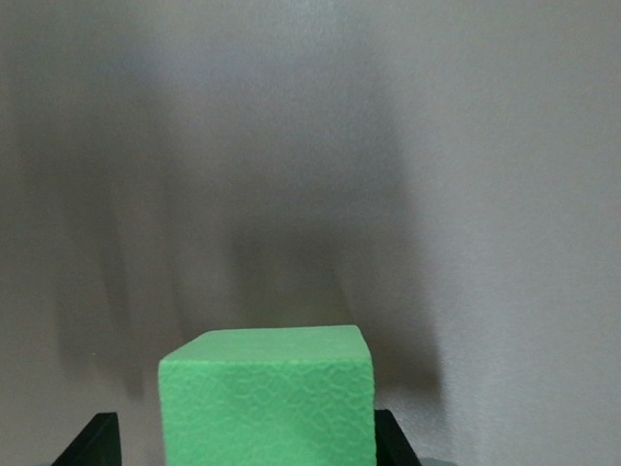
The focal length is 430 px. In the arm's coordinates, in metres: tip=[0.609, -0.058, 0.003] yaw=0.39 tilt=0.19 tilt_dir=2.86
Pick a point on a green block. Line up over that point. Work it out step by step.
Green block: pixel (268, 432)
Spot straight below the gripper: (245, 419)
Gap right in the image ≈ 0.018 m
Gap up in the image ≈ 0.017 m (as if seen from straight overhead; perspective puts the point's pixel below the landing spot)
Image right, in the arm's axes = (cos(yaw), sin(yaw)) = (cos(0.39), sin(0.39)) = (0.925, 0.380)
Image up, in the arm's axes = (-sin(yaw), cos(yaw)) = (-0.380, 0.925)
Move = gap right × image right + gap up × image up = 0.018 × (0.925, 0.380) + 0.017 × (-0.380, 0.925) = (0.010, 0.023) m
Target = tip + move = (0.609, -0.058) + (0.010, 0.023) = (0.619, -0.035) m
Distance to move = √(0.010² + 0.023²) = 0.025 m
Lined up before the move (within 0.02 m)? 0.025 ≥ 0.02, so no
